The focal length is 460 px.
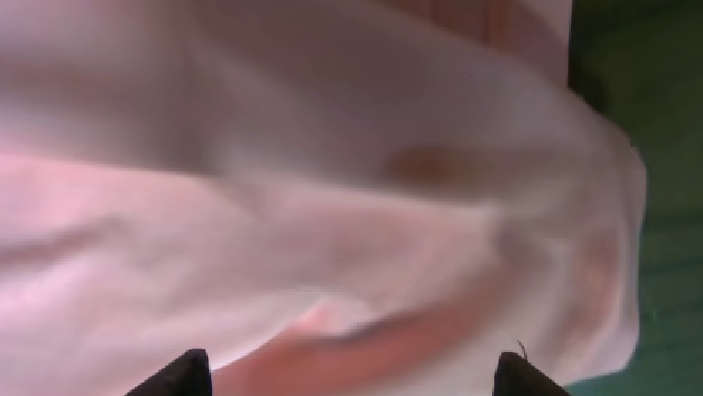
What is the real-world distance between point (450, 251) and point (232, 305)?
0.065 metres

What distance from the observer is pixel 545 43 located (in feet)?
0.351

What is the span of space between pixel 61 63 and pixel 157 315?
0.073m

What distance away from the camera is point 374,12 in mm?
103

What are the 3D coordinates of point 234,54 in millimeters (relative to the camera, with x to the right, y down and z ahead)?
(-27, -33, 107)

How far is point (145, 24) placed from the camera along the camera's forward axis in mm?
104

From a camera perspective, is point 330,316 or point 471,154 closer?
point 471,154

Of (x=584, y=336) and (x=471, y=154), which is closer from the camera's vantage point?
(x=471, y=154)

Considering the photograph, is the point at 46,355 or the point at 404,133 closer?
the point at 404,133

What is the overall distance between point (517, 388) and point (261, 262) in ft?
0.246

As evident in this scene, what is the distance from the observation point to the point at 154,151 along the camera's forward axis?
116 millimetres

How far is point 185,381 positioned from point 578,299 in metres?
0.114

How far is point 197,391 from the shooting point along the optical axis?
3.38 inches

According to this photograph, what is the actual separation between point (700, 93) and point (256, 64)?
0.107m

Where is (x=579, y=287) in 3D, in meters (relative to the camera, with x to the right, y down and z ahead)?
(0.068, 0.027, 0.136)

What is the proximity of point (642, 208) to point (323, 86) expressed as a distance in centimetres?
9.2

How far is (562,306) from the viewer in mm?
139

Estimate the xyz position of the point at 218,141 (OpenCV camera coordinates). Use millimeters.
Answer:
(-33, -14, 114)

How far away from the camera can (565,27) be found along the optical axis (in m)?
0.106

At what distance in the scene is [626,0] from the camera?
0.103 metres

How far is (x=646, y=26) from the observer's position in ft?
0.347
